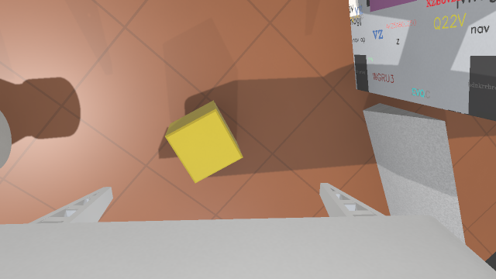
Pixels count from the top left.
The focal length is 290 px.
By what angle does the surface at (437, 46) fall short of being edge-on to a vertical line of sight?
0°
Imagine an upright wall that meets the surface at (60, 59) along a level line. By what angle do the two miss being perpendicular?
0°
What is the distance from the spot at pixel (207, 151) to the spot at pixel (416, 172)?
12 centimeters
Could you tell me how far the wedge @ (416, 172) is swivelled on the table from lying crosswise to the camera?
68°
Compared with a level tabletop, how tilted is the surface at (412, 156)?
77°
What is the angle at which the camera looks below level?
71°
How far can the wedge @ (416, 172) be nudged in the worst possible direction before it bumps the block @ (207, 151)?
8 centimeters
